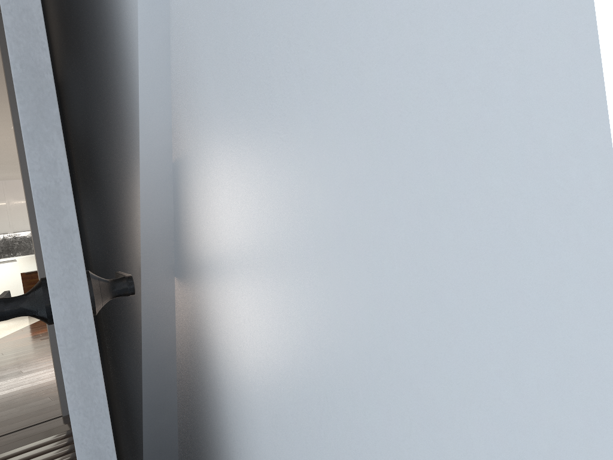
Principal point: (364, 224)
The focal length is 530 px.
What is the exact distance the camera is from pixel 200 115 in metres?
0.60

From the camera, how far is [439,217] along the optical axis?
26 cm

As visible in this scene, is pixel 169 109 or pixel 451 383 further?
pixel 169 109

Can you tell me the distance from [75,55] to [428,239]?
1083 millimetres

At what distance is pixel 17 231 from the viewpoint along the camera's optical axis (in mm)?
10289

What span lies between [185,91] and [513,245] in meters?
0.54

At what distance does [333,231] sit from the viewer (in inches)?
14.1

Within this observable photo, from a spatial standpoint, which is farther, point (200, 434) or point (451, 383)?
point (200, 434)

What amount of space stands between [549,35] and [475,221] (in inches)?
3.3

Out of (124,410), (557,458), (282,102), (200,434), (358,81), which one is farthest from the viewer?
(124,410)

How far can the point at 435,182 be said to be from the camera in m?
0.26

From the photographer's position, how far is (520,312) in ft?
0.73

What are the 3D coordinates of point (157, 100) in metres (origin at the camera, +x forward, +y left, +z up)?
(0.71, 0.28, 0.17)

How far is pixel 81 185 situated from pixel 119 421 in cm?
59

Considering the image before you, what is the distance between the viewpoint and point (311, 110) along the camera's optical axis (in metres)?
0.36

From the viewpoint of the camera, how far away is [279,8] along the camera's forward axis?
382 millimetres

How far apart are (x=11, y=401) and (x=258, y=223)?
14.0 feet

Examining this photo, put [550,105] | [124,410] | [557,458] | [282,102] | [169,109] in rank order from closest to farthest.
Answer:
[550,105] → [557,458] → [282,102] → [169,109] → [124,410]

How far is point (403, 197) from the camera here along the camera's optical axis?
0.92ft

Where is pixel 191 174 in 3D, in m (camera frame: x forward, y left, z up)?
(0.68, 0.22, 0.07)

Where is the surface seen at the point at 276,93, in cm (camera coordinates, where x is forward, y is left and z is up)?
(41, 7, 10)

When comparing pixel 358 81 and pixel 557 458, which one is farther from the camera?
pixel 358 81

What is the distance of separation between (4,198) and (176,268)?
452 inches
